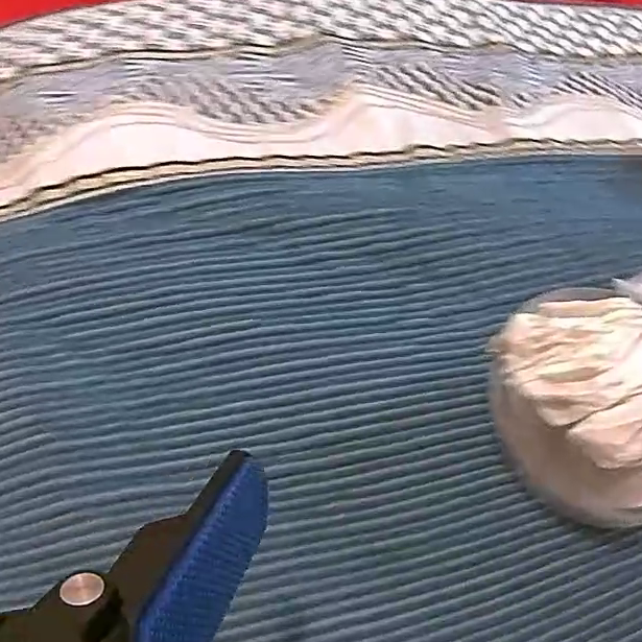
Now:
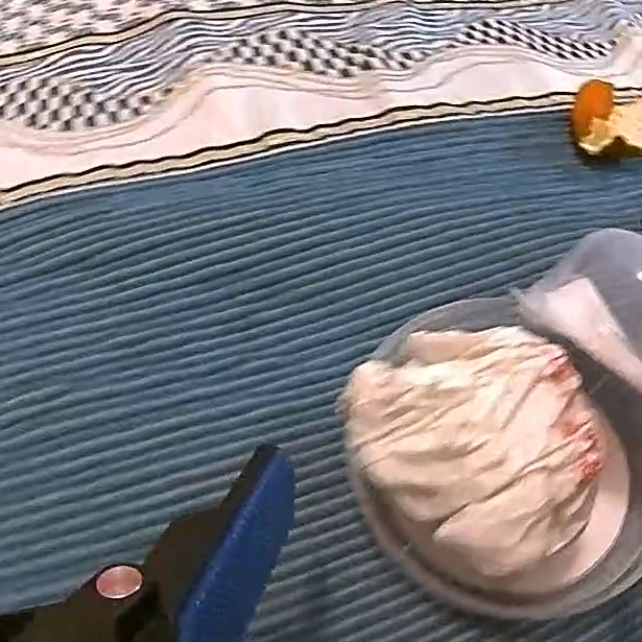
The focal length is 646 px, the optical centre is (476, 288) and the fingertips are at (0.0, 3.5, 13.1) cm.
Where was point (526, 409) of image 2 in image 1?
[636, 351]
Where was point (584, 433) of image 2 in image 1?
out of view
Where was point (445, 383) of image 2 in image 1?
[583, 327]
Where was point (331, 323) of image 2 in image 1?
[471, 297]
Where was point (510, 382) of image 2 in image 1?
[627, 331]
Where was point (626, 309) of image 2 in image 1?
out of view
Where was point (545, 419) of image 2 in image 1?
out of view
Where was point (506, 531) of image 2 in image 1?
[620, 433]
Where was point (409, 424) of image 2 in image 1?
[554, 356]
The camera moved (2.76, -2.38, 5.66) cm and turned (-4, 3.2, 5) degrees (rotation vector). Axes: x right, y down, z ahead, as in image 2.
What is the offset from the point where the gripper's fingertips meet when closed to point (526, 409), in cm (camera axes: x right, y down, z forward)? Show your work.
In image 1: (636, 351)
Lens distortion: small
With the camera's turn undone = (636, 351) rotated by (4, -3.2, -5) degrees = (601, 293)
Disparity in y = 293 - 409 = -116 px
Pixels from centre = 293 - 288 = 5 px
Depth = (focal length × move down - pixels from centre × move ahead) / disparity = (646 × (-2.38) - 5 × 5.66) / (-116) = (-1537.48 - 28.3) / (-116) = -1565.78 / (-116) = 13.5 cm
Right of the camera = (x - centre x) × depth / focal length = (526 - 476) × 13.5 / 646 = 1.0 cm
Down from the camera = (y - centre y) × depth / focal length = (409 - 288) × 13.5 / 646 = 2.5 cm
Offset = (right, down, depth) - fingertips = (1.0, 2.5, 13.5) - (0.0, 3.5, 13.1) = (1.0, -1.0, 0.4) cm
Is that point where the fingertips would close? maybe
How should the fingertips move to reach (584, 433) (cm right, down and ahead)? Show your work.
In image 1: out of view, so can't triangulate
Depth ≈ 13.9 cm
Right of the camera = (x - centre x) × depth / focal length = (584 - 476) × 13.9 / 646 = 2.3 cm
Down from the camera = (y - centre y) × depth / focal length = (433 - 288) × 13.9 / 646 = 3.1 cm
Offset = (right, down, depth) - fingertips = (2.3, 3.1, 13.9) - (0.0, 3.5, 13.1) = (2.3, -0.4, 0.8) cm
Is that point where the fingertips would close? maybe
